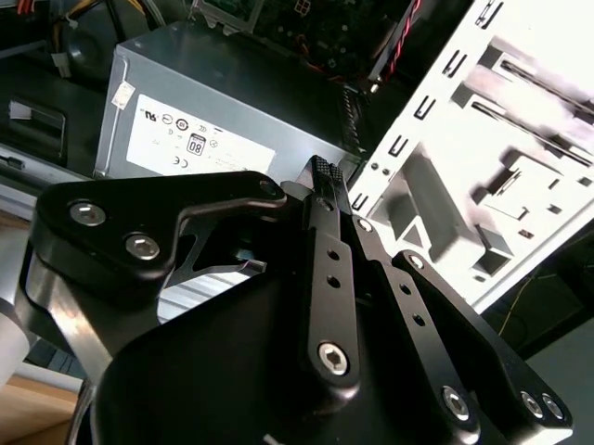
How far is the spot at pixel [16, 214] from me, looking through this camera? Answer in a sentence.
Answer: The distance between the lens and the spot at pixel [16, 214] is 17.3 inches.
Not the pixel distance, the real one: how far is the spot at pixel [556, 299] from the spot at pixel [148, 306]? Answer in a sentence.
Answer: In the real scene, the spot at pixel [556, 299] and the spot at pixel [148, 306] are separated by 77.4 inches, point to point.
In terms of distance from the camera, does the spot at pixel [148, 306] exceed the spot at pixel [346, 235]? Reply YES or NO.
Answer: NO
Under 1.4 inches from the camera, the spot at pixel [162, 277]? Reply YES or NO.
Answer: NO
Along the viewing direction, how far away is the spot at pixel [440, 191]? Answer in a sentence.
Answer: The camera is separated from the spot at pixel [440, 191] by 12.4 inches.
